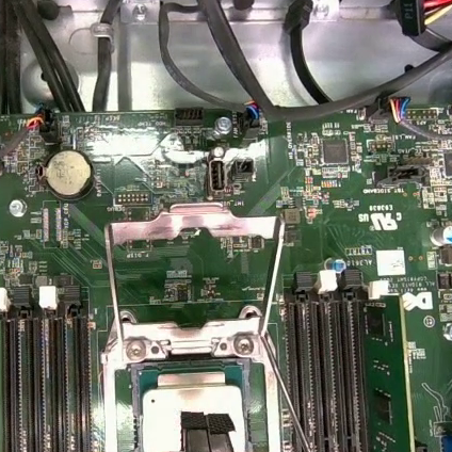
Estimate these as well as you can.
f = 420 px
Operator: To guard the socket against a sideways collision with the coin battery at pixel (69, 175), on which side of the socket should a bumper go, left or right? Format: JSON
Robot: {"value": "left"}
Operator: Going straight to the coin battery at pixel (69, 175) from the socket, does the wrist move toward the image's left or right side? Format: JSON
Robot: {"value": "left"}
